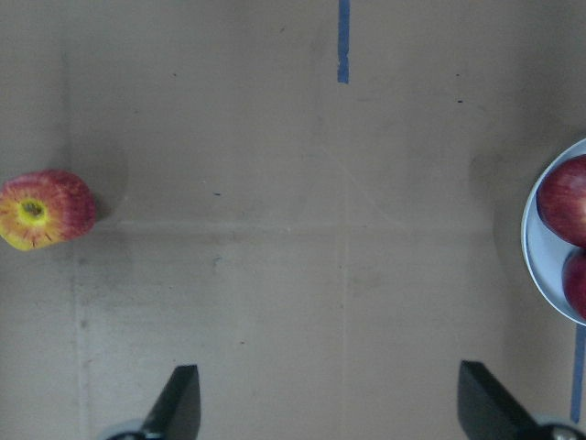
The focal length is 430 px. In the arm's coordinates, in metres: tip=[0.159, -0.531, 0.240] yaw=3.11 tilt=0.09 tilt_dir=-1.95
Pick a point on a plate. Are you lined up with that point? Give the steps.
Plate: at (546, 251)
Where the gripper would land: (302, 278)
Gap right in the picture ≈ 0.228 m
Gap up in the picture ≈ 0.020 m
Picture right, in the arm's axes = (cos(yaw), sin(yaw)) = (cos(3.11), sin(3.11)) = (-1.000, 0.032)
Picture up, in the arm's axes = (-sin(yaw), cos(yaw)) = (-0.032, -1.000)
Move = gap right · picture right + gap up · picture up = 0.228 · (-1.000, 0.032) + 0.020 · (-0.032, -1.000) = (-0.229, -0.013) m
Goal = tip + move = (0.159, -0.531) + (-0.229, -0.013) = (-0.070, -0.544) m
Length of the move = √((-0.229)² + (-0.013)²) = 0.229 m
Lined up (within 0.02 m)? 0.229 ≥ 0.02, so no
